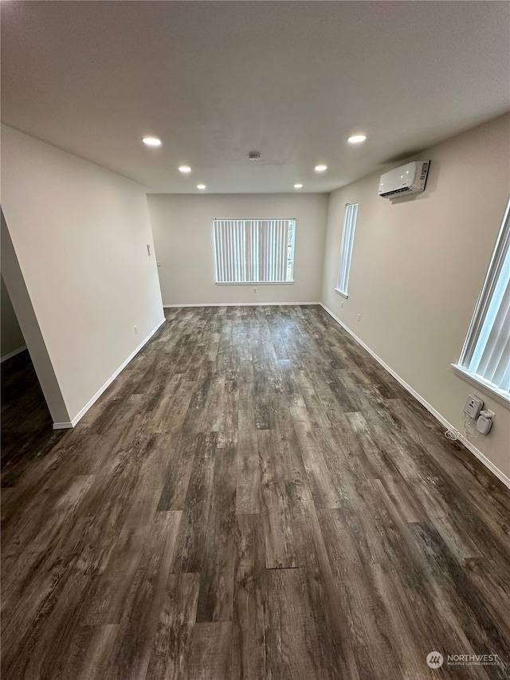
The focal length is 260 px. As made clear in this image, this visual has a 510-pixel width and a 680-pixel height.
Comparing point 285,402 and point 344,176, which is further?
point 344,176

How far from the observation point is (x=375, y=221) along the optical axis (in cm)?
348

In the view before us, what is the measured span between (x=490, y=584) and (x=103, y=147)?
3985 mm

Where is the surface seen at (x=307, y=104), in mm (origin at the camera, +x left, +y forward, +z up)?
(-310, 1530, 1402)

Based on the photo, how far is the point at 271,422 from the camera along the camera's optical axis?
2.38 metres

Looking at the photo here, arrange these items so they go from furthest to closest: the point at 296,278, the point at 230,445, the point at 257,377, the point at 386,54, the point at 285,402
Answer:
the point at 296,278 > the point at 257,377 > the point at 285,402 > the point at 230,445 > the point at 386,54

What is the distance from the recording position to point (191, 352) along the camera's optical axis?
3871 mm

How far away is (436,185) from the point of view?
233 cm

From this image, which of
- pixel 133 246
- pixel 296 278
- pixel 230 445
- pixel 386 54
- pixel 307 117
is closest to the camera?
pixel 386 54

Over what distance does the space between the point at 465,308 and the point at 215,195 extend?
16.5 ft

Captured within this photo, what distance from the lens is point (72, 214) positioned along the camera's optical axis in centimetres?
241

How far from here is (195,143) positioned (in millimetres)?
2193

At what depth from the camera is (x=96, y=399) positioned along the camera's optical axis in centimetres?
273

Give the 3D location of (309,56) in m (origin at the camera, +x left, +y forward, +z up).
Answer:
(-0.24, 1.12, 1.23)

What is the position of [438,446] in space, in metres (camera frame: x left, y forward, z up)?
(-1.49, 2.09, -0.86)

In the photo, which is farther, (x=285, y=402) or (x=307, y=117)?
(x=285, y=402)

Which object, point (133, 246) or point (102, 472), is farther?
point (133, 246)

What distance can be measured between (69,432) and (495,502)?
3.26 metres

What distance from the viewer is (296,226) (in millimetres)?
5684

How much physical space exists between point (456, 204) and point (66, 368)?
3.58 m

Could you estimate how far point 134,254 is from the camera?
3.84 metres

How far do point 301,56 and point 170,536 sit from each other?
8.14ft

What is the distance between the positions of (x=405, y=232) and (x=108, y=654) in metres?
3.76
